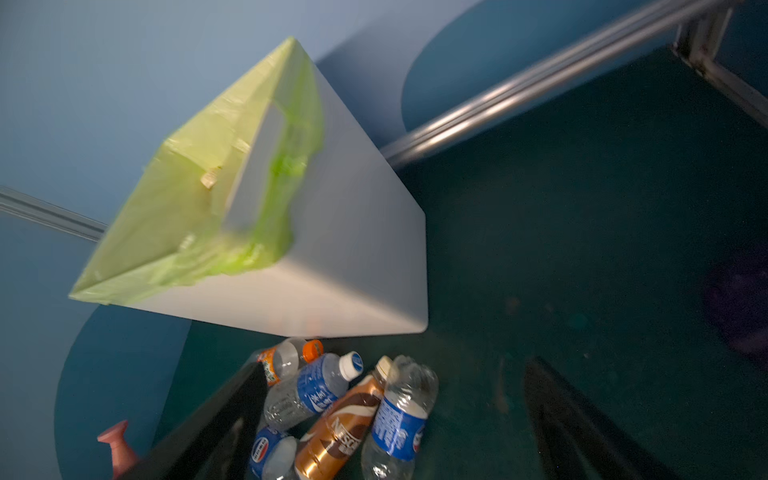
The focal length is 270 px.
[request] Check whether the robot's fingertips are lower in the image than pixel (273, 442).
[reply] No.
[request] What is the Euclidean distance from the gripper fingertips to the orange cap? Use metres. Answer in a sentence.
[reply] The distance separating the orange cap from the fingertips is 0.377 metres.
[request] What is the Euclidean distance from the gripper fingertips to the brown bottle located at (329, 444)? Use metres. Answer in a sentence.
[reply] The distance separating the brown bottle located at (329, 444) from the fingertips is 0.321 metres.
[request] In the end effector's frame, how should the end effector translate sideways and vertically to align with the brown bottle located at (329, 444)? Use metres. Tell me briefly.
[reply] You'd move 0.066 metres to the left and 0.290 metres down.
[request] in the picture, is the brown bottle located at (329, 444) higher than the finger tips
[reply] No.
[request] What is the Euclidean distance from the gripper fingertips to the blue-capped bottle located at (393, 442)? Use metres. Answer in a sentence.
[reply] The distance separating the blue-capped bottle located at (393, 442) from the fingertips is 0.266 metres.
